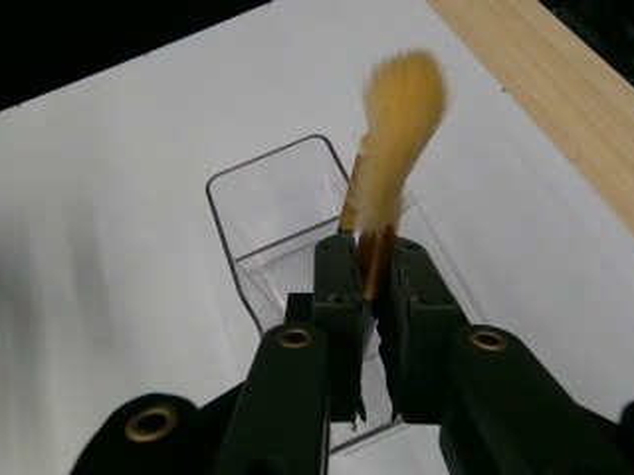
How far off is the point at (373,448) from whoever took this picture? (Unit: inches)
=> It's 9.2 inches away.
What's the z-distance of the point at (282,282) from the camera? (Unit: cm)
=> 28.3 centimetres, roughly.
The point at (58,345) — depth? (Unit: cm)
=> It's about 29.1 centimetres away.
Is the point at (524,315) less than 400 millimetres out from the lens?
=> yes
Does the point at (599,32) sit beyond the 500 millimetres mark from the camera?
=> yes
